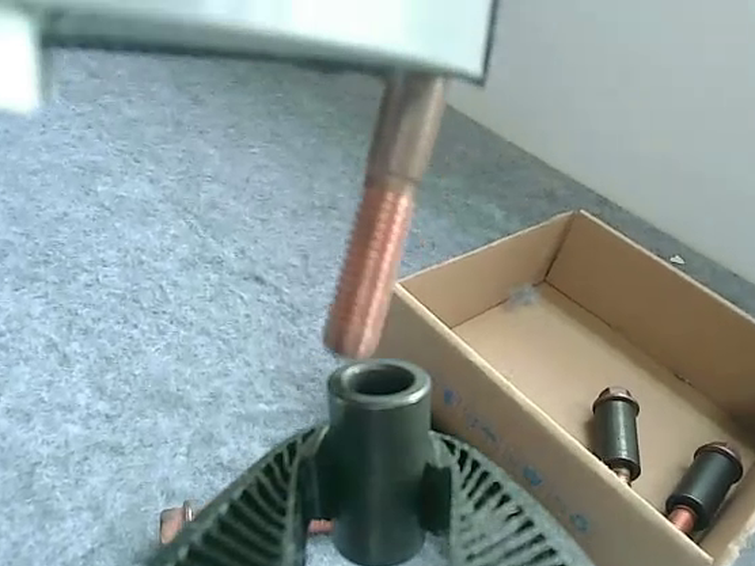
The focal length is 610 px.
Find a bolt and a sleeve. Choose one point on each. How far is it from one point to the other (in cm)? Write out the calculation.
Bolt: pixel (380, 231), depth ≈ 9.1 cm
Sleeve: pixel (376, 463), depth ≈ 10.1 cm
Gap across the image ≈ 3.7 cm
Depth gap = 10.1 - 9.1 = 1.0 cm
Total distance = sqrt(gap across the image^2 + depth gap^2) = sqrt(3.7^2 + 1.0^2) = 3.8 cm
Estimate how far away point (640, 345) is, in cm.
34.2
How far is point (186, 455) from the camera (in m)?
0.234
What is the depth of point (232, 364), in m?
0.273
